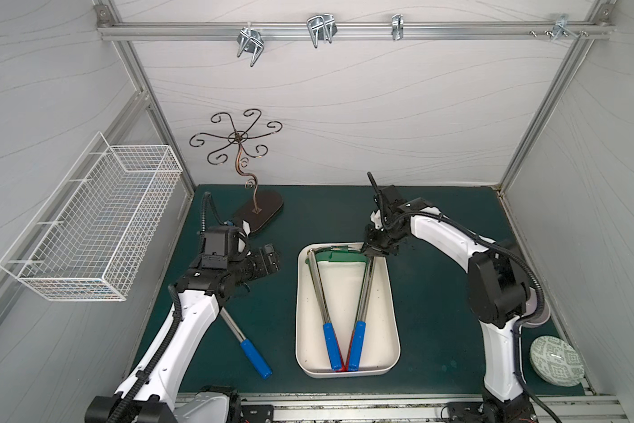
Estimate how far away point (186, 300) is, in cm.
53.1
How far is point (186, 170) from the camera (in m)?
1.180
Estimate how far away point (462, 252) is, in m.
0.592
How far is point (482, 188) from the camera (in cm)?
126.7
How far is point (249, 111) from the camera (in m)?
0.996
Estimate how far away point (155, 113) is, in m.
0.988
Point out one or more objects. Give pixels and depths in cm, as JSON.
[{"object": "white wire basket", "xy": [92, 238], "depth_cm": 70.0}, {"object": "bronze scroll jewelry stand", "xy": [248, 130], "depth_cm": 94.8}]
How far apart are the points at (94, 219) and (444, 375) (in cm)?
90.8
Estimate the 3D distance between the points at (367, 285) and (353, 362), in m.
0.205
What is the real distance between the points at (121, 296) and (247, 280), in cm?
22.9
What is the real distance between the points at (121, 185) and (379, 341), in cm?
76.3
